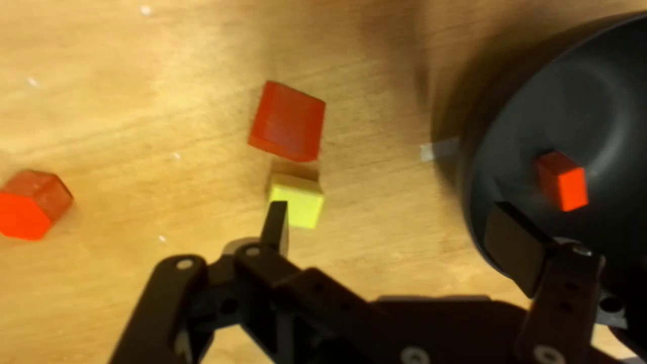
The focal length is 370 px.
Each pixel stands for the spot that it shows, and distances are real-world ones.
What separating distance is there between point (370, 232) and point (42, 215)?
0.23 metres

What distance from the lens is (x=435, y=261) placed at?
0.32m

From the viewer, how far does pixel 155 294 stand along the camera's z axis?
0.09m

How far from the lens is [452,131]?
25.9cm

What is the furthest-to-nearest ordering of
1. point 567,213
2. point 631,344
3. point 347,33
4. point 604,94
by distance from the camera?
1. point 567,213
2. point 604,94
3. point 347,33
4. point 631,344

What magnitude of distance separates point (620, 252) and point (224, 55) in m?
0.29

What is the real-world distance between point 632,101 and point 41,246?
0.44 meters

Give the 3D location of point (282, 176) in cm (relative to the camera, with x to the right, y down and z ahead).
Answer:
(-2.9, -0.5, 25.8)

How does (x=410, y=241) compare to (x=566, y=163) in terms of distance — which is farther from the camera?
(x=410, y=241)

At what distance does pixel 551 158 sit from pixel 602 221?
6.2cm

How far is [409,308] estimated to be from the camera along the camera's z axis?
9.2 centimetres

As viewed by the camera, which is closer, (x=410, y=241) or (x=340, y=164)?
(x=340, y=164)

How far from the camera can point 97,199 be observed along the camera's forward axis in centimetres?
26.5

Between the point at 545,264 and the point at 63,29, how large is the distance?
263 millimetres

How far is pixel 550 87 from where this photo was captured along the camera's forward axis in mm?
245

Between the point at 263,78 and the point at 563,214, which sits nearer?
the point at 263,78

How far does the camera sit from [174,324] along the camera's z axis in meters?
0.08

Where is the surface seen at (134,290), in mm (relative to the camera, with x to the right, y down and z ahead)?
(-159, 90, 311)

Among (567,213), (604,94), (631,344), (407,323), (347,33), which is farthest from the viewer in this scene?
(567,213)

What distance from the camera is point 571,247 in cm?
11.8

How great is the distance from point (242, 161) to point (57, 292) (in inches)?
7.84

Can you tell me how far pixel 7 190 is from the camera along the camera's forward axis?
0.23 m

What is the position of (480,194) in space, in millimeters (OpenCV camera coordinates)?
(112, 8, 268)
